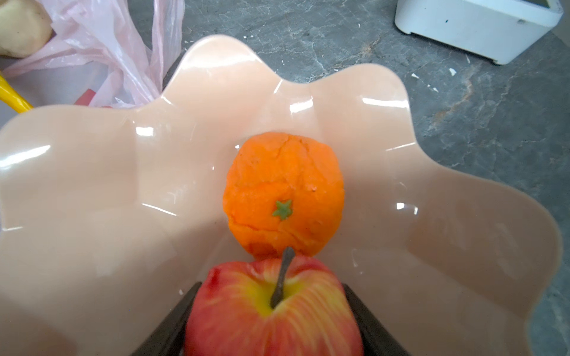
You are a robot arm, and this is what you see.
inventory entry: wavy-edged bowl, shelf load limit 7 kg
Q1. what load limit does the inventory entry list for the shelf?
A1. the shelf load limit is listed as 7 kg.

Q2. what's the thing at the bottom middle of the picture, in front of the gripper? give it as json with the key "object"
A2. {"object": "apple"}

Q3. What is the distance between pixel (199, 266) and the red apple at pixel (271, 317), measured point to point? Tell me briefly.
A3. About 8.2 centimeters, straight-line.

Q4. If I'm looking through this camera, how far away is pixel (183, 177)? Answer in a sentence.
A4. That's 13.0 centimeters.

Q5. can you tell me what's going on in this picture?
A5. a gripper is holding a red and yellow apple over a shiny peach bowl with a wavy rim, and there's an orange fruit with a green star-shaped bit in the bowl. the bowl sits on a grey marbled surface. a pinkish plastic bag is at the top left and part of a white container is at the top right.

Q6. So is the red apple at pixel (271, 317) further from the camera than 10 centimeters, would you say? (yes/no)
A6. no

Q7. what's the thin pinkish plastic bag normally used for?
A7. it's normally used for carrying or storing things like groceries.

